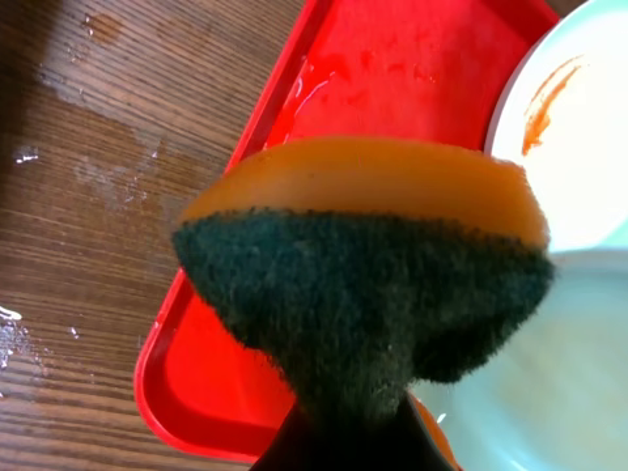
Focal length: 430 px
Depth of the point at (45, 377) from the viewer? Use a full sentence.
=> Measured from the camera, the point at (45, 377) is 0.209 m away.
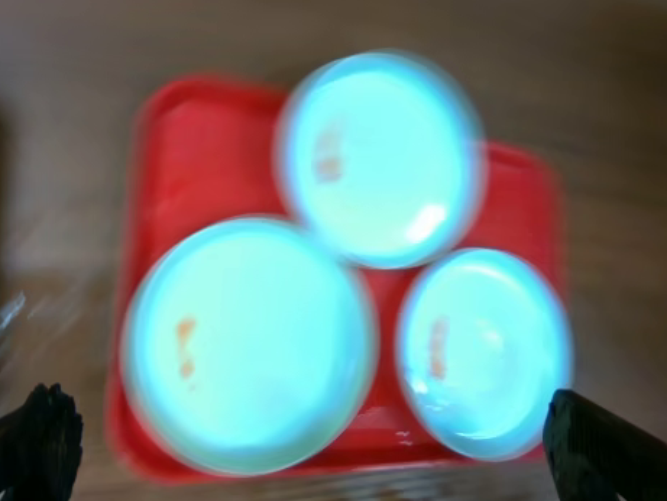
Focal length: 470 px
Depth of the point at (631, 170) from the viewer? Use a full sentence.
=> Measured from the camera, the point at (631, 170) is 0.586 m away.
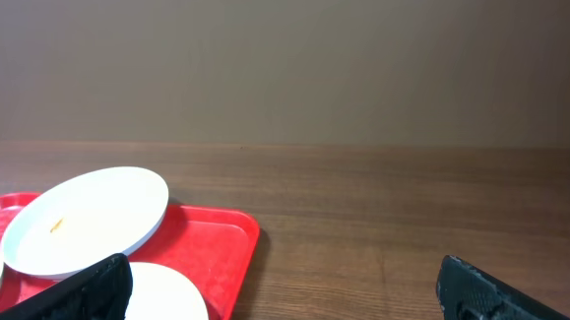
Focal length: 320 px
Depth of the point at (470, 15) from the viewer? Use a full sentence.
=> Measured from the camera, the point at (470, 15) is 0.501 m away.
